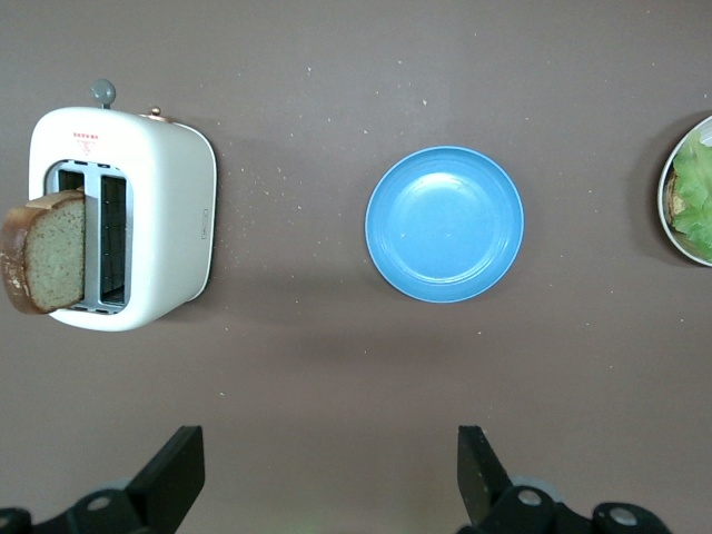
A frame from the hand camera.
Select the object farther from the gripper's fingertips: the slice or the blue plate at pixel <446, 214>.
The blue plate
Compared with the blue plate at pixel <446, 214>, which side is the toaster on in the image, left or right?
Left
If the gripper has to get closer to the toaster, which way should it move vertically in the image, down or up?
Up
